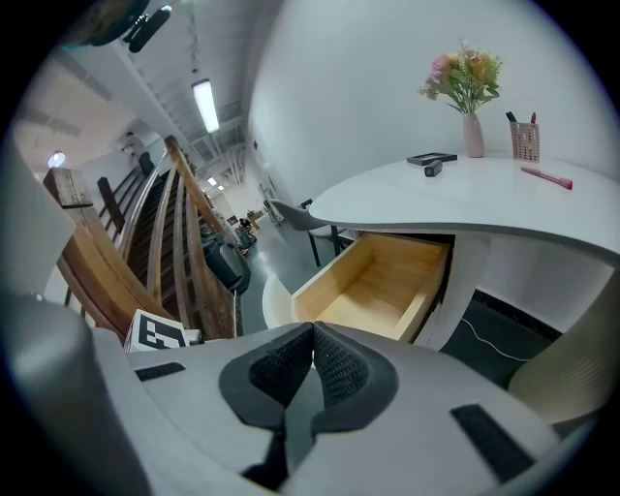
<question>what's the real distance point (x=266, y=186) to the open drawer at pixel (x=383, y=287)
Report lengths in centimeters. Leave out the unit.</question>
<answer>372</answer>
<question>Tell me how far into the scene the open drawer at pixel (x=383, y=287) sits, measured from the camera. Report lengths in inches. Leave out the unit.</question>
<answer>15</answer>
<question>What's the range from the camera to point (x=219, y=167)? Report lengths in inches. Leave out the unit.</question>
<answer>138</answer>
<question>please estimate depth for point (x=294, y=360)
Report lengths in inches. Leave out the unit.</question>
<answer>3</answer>
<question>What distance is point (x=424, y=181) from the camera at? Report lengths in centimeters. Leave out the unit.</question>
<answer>24</answer>
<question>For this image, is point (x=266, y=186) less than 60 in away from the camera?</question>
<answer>No</answer>
